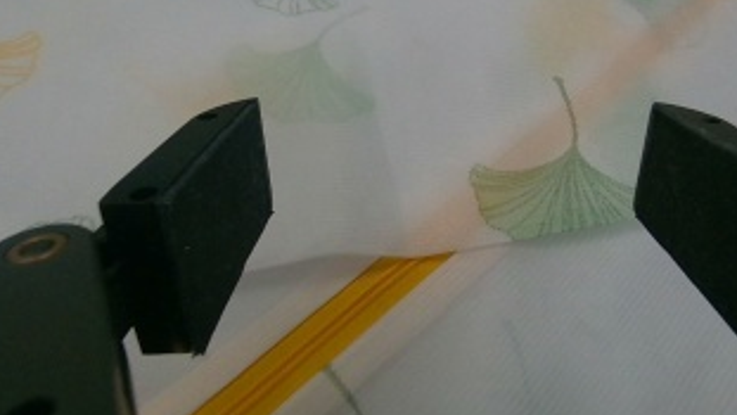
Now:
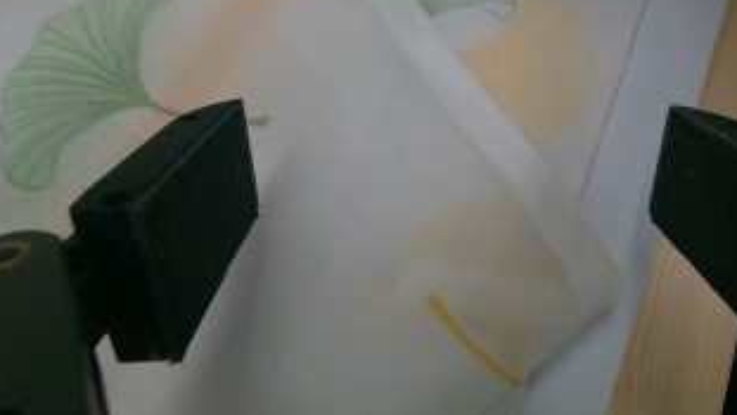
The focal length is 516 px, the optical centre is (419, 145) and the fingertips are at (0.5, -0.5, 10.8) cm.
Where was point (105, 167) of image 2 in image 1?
[681, 0]
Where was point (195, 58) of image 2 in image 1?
out of view
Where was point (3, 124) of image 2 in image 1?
out of view
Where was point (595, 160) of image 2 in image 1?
out of view
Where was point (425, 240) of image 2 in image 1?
out of view
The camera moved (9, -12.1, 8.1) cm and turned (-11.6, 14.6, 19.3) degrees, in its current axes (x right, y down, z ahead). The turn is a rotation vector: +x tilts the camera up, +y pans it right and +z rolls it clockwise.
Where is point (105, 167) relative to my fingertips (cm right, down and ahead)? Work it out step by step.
Same point in image 1: (681, 0)
Lens distortion: small
Corrected for the turn = (681, 0) rotated by (11.6, -14.6, -19.3) degrees = (471, -163)
Disparity in x = 471 - 105 = 366 px
Pixels from centre = 471 - 419 = 52 px
Depth = (focal length × move right - pixels from centre × move ahead) / disparity = (516 × 9 - 52 × 8.1) / 366 = (4644 - 421.2) / 366 = 4222.8 / 366 = 11.5 cm
Right of the camera = (x - centre x) × depth / focal length = (105 - 419) × 11.5 / 516 = -7.0 cm
Down from the camera = (y - centre y) × depth / focal length = (167 - 145) × 11.5 / 516 = 0.5 cm
Offset = (right, down, depth) - fingertips = (-7.0, 0.5, 11.5) - (0.5, -0.5, 10.8) = (-7.5, 1.0, 0.7) cm
Between the fingers? no
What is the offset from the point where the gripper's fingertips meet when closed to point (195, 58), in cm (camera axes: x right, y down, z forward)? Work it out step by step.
Same point in image 1: out of view, so can't triangulate
Depth by eye ≈ 12.6 cm
Right of the camera = (x - centre x) × depth / focal length = (195 - 419) × 12.6 / 516 = -5.5 cm
Down from the camera = (y - centre y) × depth / focal length = (58 - 145) × 12.6 / 516 = -2.1 cm
Offset = (right, down, depth) - fingertips = (-5.5, -2.1, 12.6) - (0.5, -0.5, 10.8) = (-6.0, -1.6, 1.8) cm
Between the fingers? no
